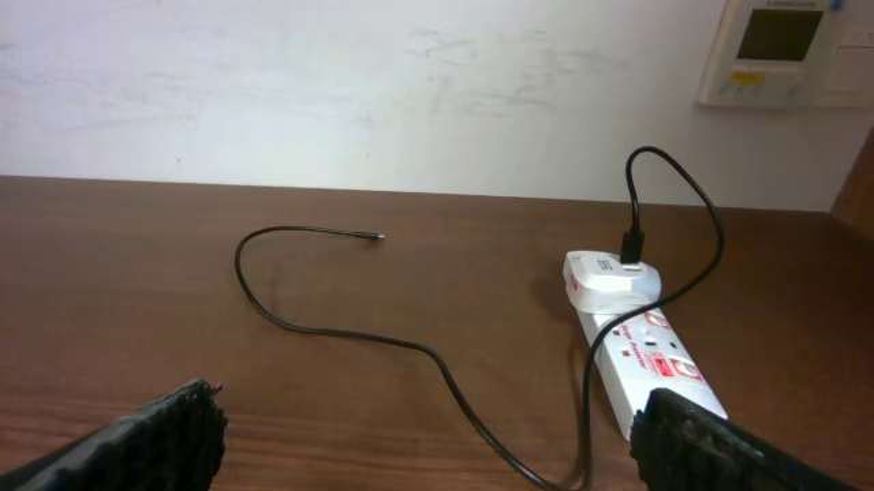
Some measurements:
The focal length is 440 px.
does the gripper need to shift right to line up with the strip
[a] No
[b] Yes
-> b
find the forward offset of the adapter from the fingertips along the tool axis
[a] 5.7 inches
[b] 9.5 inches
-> b
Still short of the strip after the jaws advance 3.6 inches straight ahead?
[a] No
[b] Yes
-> b
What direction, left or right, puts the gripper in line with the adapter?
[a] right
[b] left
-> a
